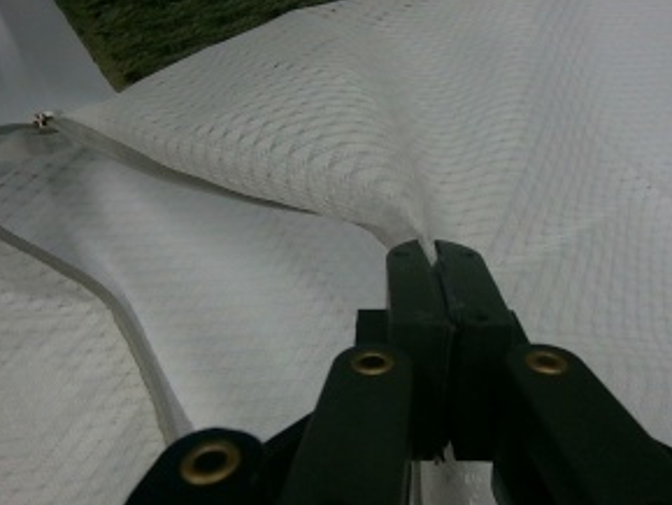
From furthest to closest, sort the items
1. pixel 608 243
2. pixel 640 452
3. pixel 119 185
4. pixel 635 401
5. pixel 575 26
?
pixel 575 26
pixel 119 185
pixel 608 243
pixel 635 401
pixel 640 452

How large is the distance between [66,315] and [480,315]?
17.4 centimetres

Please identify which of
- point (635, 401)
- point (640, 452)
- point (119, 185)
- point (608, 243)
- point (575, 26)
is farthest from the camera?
point (575, 26)

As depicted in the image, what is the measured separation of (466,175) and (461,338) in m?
0.160

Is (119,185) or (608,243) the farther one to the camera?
(119,185)

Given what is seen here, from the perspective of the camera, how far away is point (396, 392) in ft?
0.222

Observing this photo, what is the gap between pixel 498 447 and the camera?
7.8 centimetres

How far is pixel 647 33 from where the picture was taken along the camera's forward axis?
27.4cm

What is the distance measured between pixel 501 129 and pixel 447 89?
3.7cm

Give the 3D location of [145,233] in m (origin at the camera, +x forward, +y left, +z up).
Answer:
(0.219, 0.079, 0.008)

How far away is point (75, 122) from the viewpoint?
8.94 inches

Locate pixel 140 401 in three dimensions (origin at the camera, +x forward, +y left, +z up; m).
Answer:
(0.183, 0.067, -0.052)

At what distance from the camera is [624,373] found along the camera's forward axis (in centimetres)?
17.4

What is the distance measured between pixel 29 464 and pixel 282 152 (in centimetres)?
13.2

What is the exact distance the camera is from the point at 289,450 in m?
0.069

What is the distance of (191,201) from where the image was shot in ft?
0.744

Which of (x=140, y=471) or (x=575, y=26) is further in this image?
(x=575, y=26)

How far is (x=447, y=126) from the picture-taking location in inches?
9.55

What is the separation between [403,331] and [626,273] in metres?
0.157

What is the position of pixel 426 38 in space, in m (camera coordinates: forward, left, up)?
(0.277, -0.051, 0.119)

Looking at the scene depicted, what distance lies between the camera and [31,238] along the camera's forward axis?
22.0cm

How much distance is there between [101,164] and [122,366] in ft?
0.324

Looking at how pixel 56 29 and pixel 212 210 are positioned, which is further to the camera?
pixel 56 29
